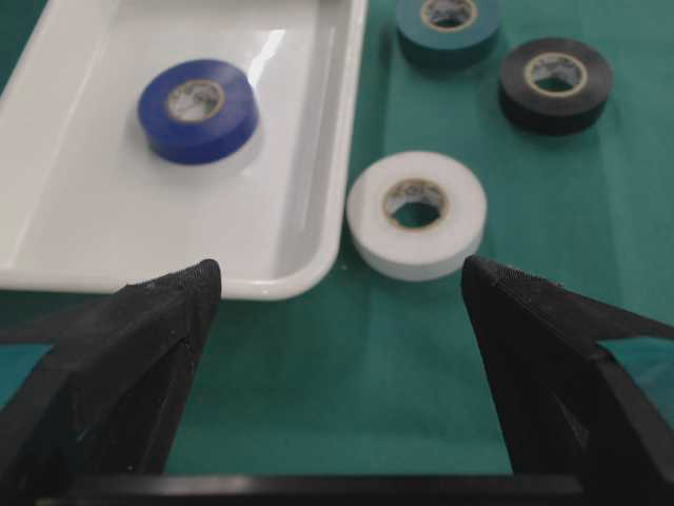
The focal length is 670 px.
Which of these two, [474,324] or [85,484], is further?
[474,324]

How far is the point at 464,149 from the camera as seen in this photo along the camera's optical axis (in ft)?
1.338

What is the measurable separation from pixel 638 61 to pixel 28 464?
443 mm

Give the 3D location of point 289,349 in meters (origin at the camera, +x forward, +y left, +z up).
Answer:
(0.351, 0.021, -0.053)

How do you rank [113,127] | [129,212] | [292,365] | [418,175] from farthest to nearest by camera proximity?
[113,127], [129,212], [418,175], [292,365]

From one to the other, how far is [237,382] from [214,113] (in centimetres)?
16.8

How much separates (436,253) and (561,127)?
12.3 centimetres

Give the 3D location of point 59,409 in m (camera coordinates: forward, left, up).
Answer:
(0.090, 0.036, -0.022)

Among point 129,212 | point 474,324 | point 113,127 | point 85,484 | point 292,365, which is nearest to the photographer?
point 85,484

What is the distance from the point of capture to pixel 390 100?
43.5 cm

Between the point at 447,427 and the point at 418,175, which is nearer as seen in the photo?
the point at 447,427

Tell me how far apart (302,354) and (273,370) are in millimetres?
17

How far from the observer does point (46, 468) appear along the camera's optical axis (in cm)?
8.8

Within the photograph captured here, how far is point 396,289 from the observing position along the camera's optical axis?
363 mm

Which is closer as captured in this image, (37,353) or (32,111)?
(37,353)

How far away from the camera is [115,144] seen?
17.30 inches

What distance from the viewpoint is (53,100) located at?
0.450 metres

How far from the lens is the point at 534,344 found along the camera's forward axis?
0.120m

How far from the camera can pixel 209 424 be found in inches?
13.18

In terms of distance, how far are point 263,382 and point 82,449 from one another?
0.252 metres

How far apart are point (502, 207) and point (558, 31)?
0.498 feet

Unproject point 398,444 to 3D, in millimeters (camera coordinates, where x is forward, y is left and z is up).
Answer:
(319, -33, -93)

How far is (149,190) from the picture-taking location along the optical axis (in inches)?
16.39
